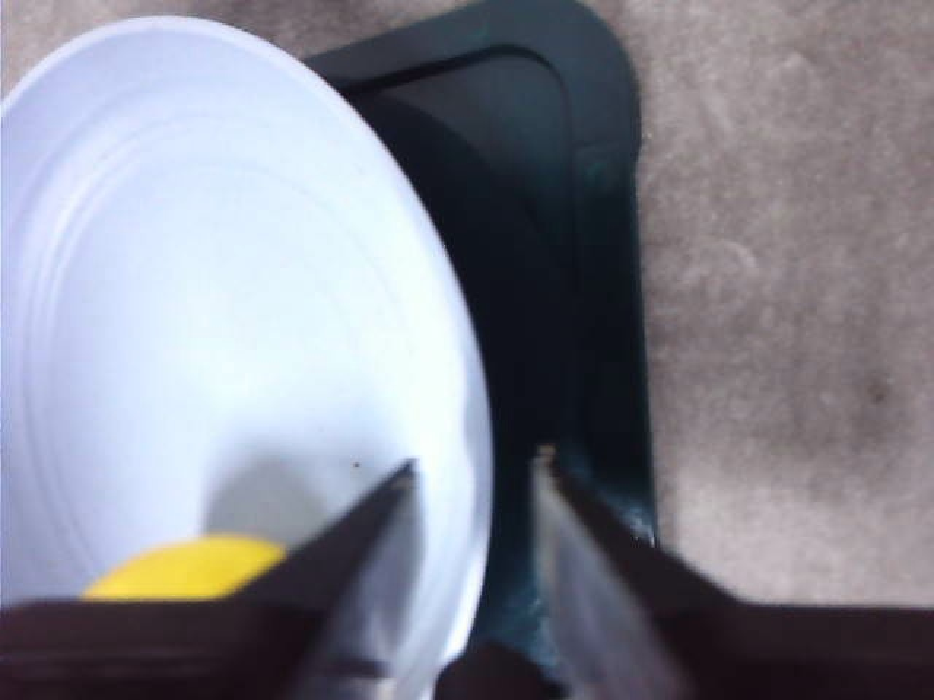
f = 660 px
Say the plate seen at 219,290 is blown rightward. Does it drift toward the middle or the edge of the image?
The middle

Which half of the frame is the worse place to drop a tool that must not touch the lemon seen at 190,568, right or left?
Left

